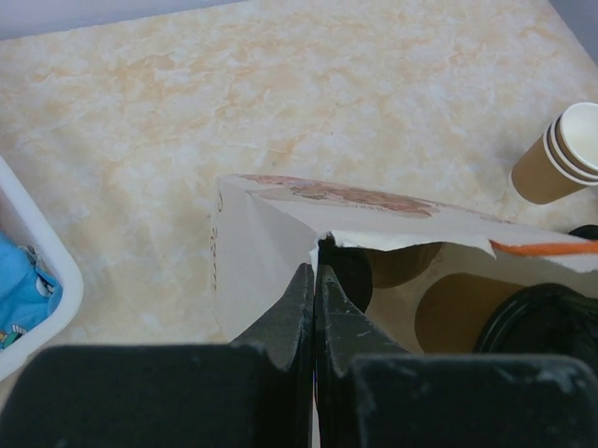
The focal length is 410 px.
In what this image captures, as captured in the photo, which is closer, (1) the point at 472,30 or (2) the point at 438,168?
(2) the point at 438,168

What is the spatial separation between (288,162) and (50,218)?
265 mm

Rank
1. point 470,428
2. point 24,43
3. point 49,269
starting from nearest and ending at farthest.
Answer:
point 470,428 < point 49,269 < point 24,43

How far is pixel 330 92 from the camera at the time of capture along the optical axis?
0.54 meters

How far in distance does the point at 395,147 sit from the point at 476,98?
15.9 cm

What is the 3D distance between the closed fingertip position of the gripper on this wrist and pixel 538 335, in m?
0.14

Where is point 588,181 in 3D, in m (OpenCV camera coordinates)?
(0.312, -0.046, 0.419)

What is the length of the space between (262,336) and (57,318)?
11.09 inches

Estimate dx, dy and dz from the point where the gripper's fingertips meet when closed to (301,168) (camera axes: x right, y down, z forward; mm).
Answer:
(-3, -87, 342)

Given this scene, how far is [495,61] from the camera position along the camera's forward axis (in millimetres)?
597

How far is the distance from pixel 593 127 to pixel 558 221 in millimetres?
133

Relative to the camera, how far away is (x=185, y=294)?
1.385 feet

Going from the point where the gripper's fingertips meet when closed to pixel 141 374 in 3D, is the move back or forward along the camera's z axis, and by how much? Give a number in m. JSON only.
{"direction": "back", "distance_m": 0.116}

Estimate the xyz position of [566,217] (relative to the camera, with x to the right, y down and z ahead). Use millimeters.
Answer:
(350, -9, 509)

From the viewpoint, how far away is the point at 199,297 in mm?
423

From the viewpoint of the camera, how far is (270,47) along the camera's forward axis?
554 millimetres

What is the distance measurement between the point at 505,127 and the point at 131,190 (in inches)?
19.54

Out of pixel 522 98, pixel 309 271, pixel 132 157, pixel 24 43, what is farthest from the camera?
pixel 522 98

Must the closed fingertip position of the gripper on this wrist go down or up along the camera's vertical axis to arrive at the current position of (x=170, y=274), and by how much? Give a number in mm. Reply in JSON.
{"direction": "down", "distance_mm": 34}

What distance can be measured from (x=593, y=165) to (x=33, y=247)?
1.825 feet

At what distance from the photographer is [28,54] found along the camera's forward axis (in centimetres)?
50.6

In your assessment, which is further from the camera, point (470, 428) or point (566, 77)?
point (566, 77)

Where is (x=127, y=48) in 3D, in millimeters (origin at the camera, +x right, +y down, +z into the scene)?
(-221, -227, 526)

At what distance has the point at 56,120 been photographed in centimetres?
47.7

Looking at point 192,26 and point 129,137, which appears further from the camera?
point 192,26

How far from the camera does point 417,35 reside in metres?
0.60

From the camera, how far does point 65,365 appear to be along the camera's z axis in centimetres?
3.4
